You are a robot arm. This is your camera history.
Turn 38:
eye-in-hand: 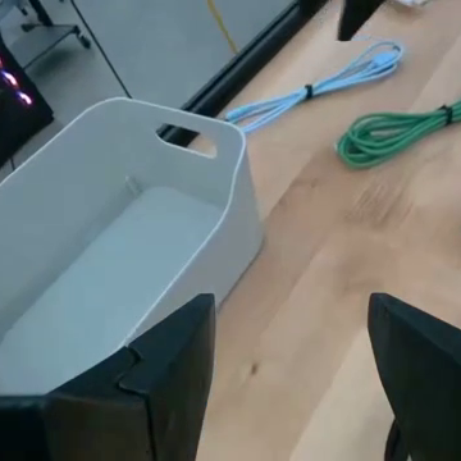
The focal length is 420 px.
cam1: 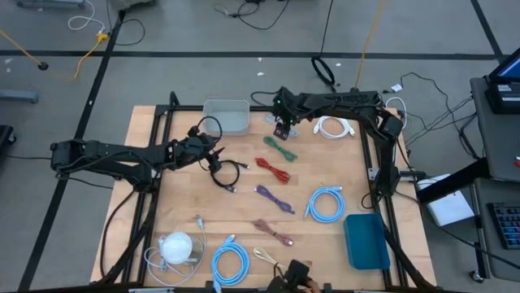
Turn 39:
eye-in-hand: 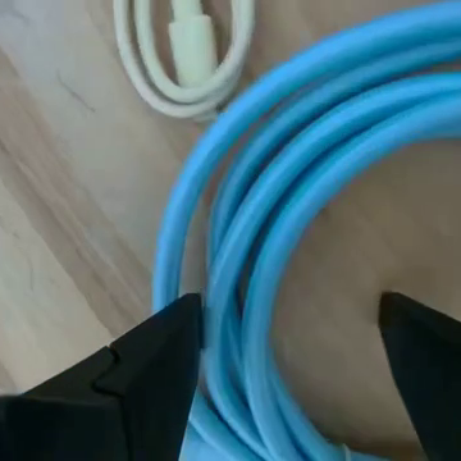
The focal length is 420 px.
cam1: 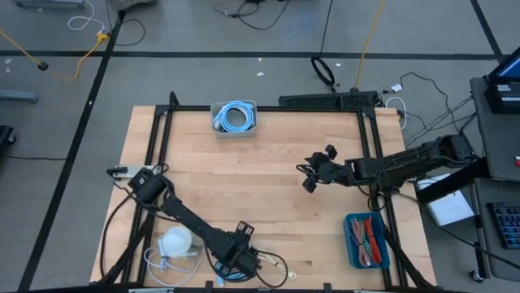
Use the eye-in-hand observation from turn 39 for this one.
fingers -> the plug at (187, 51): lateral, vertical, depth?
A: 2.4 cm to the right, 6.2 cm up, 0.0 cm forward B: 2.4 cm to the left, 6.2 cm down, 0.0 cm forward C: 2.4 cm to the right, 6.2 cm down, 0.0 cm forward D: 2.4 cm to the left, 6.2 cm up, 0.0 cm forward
D
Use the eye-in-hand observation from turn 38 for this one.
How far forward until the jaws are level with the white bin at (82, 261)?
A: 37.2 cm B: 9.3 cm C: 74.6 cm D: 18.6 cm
D
